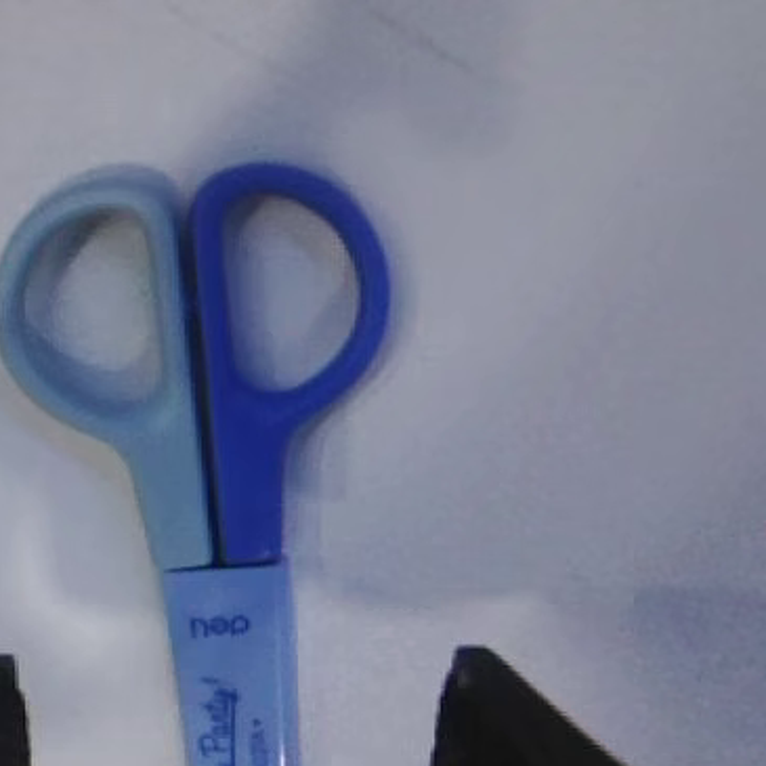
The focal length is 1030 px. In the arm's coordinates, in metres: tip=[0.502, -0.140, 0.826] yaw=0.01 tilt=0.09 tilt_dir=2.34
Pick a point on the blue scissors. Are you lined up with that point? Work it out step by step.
Blue scissors: pixel (204, 441)
Going straight down, the gripper lands at: (234, 577)
Error right in the picture ≈ -0.005 m
Error up in the picture ≈ 0.018 m
Picture right, in the arm's axes = (cos(yaw), sin(yaw)) = (cos(0.01), sin(0.01)) = (1.000, 0.010)
Picture up, in the arm's axes = (-sin(yaw), cos(yaw)) = (-0.010, 1.000)
Move = error right × picture right + error up × picture up = -0.005 × (1.000, 0.010) + 0.018 × (-0.010, 1.000) = (-0.005, 0.018) m
New position = tip + move = (0.502, -0.140) + (-0.005, 0.018) = (0.497, -0.122) m
Length of the move = √((-0.005)² + 0.018²) = 0.019 m
Lined up (within 0.02 m)? 0.019 < 0.02, so yes
